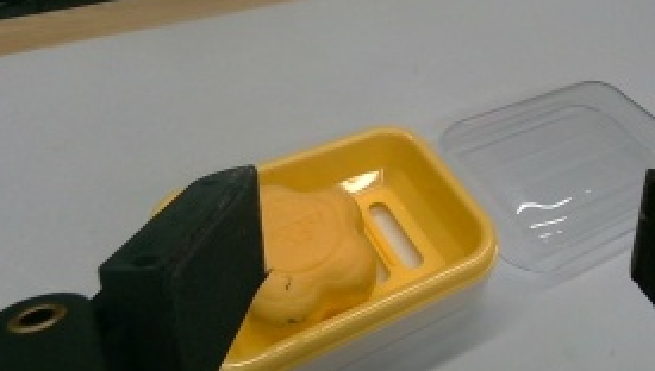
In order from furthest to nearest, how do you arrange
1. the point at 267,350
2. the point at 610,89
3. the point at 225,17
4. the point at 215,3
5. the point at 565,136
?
the point at 215,3 > the point at 225,17 > the point at 610,89 > the point at 565,136 > the point at 267,350

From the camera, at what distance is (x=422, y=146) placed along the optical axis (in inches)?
9.63

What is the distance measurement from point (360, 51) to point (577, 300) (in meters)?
0.222

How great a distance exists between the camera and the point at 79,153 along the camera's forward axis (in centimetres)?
29.9

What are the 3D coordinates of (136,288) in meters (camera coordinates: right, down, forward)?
(-0.023, 0.013, 0.067)

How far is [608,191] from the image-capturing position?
0.878 feet

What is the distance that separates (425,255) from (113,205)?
6.16 inches

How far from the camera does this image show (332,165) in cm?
24.9

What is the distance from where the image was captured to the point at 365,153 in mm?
254

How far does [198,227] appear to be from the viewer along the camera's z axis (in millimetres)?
77

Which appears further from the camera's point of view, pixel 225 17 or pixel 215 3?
pixel 215 3

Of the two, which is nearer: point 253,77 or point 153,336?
point 153,336

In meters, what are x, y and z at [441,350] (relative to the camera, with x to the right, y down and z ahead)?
(0.048, 0.069, 0.213)

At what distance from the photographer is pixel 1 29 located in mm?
418

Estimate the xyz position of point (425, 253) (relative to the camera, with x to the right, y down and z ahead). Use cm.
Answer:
(4.5, 3.1, 23.6)

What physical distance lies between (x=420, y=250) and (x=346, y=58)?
0.172 m

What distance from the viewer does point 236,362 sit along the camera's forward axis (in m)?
0.178

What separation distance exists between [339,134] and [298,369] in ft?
0.505

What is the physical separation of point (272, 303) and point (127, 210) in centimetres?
12.2

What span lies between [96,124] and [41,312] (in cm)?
26.9

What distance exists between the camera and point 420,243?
239 millimetres

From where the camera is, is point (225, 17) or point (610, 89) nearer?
point (610, 89)

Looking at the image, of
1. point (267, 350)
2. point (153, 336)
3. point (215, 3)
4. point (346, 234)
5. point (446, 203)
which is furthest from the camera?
point (215, 3)
